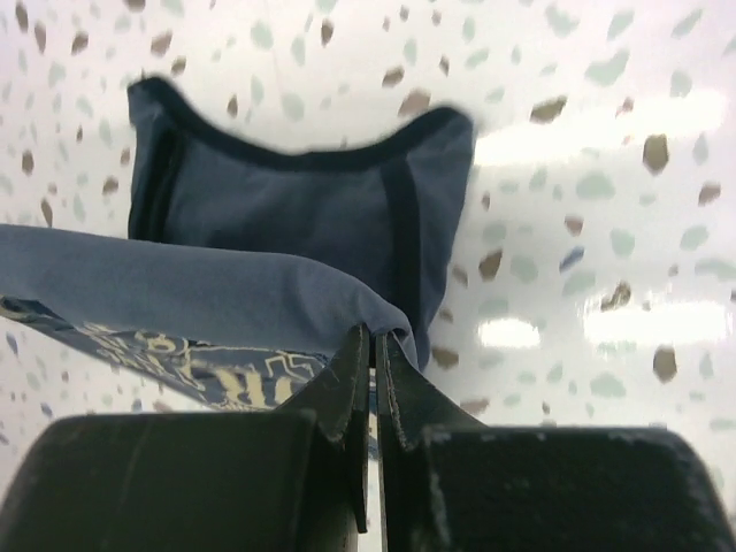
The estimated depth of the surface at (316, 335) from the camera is 0.161 m.
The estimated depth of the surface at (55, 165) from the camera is 0.372 m.
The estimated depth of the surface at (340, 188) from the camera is 0.292 m.
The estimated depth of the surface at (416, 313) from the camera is 0.284 m.
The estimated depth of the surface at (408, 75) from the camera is 0.269 m.
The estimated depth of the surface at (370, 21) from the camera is 0.269 m.
